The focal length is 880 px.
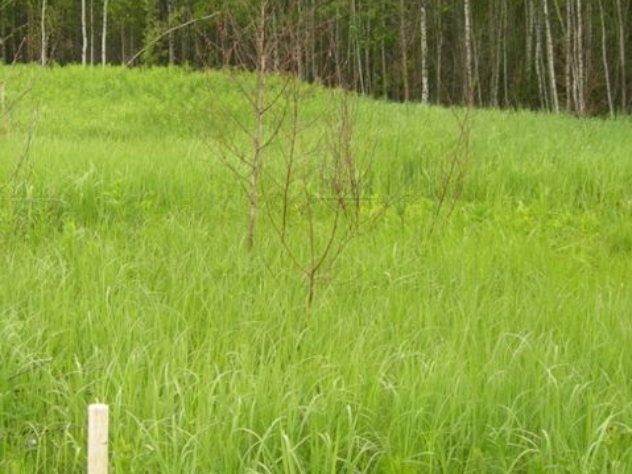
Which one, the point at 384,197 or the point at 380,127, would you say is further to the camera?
the point at 380,127

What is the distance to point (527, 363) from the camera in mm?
3925

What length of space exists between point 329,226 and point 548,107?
72.3 feet

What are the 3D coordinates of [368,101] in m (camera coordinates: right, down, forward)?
(1.00, -2.64, 17.39)

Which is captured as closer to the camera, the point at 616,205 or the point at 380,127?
the point at 616,205

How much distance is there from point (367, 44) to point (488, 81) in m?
9.13

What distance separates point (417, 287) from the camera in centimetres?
523

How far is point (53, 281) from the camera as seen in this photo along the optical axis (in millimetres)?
4735

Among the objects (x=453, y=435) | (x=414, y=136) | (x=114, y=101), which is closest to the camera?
(x=453, y=435)

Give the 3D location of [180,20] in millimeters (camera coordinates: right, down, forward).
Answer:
(-5531, -8866, 35501)

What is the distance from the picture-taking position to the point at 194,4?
3702cm

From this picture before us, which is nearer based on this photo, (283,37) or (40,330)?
(40,330)

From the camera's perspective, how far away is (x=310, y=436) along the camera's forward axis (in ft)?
10.4

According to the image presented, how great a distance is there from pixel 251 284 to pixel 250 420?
6.02ft

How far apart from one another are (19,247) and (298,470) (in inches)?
124

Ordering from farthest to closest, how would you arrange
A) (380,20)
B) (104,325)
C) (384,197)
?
(380,20) > (384,197) > (104,325)

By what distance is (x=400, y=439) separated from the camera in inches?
130

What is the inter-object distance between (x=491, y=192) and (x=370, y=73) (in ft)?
88.5

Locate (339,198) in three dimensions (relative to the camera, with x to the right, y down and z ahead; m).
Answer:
(0.15, -0.25, 5.82)

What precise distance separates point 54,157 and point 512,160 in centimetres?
489

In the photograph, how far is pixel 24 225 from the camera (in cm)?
614

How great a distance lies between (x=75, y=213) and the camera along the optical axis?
6.87m

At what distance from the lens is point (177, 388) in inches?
132
